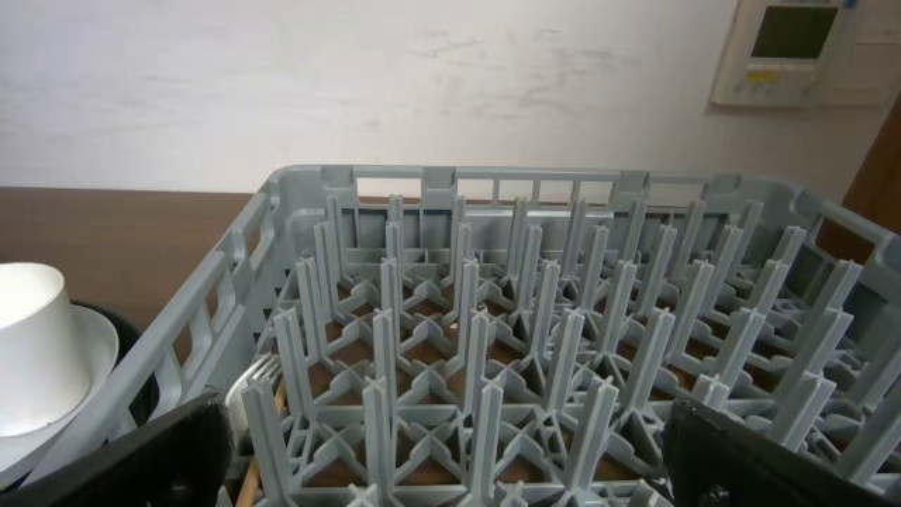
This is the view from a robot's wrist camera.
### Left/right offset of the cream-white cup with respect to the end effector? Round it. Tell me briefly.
Something like 22 cm to the left.

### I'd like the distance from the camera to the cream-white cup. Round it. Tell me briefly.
Depth: 25 cm.

